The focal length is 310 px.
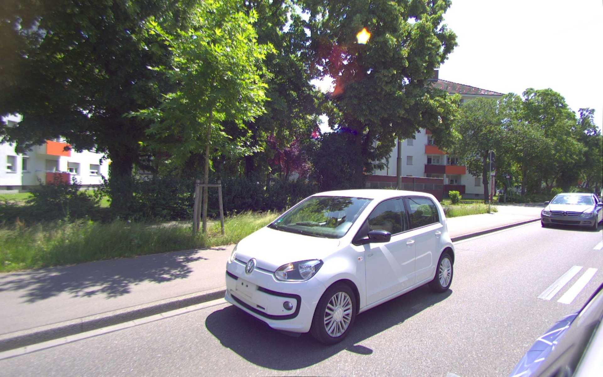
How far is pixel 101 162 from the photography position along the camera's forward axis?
13.4 meters

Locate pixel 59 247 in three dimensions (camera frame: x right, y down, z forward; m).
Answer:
(-4.08, 1.03, 5.34)

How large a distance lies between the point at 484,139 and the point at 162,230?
31284 mm

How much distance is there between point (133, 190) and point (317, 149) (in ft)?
28.4

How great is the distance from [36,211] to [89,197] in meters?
3.13

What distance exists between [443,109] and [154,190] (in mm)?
13547

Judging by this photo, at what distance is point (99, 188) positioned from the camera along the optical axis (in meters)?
10.1

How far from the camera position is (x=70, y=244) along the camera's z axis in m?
5.48

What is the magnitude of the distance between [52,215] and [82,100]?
14.7ft

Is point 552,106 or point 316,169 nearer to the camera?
point 316,169

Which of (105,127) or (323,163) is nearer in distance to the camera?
(105,127)

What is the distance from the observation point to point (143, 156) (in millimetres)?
12982

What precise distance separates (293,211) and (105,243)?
12.4ft

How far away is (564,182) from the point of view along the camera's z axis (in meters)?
47.2

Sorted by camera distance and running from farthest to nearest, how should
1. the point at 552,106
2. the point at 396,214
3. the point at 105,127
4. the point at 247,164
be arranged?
the point at 552,106 → the point at 247,164 → the point at 105,127 → the point at 396,214

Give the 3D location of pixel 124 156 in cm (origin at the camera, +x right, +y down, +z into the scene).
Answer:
(-703, -111, 1265)

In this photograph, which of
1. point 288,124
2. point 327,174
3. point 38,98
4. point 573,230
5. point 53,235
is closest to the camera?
point 53,235

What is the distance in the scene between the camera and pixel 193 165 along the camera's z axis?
19.4 metres

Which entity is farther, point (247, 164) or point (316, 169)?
point (247, 164)

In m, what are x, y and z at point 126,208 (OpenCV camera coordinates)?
(-5.27, 0.70, 9.58)

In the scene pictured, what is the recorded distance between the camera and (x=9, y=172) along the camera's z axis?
24313mm

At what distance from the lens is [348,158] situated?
15304 mm

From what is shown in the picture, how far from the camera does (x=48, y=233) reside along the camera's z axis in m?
5.60
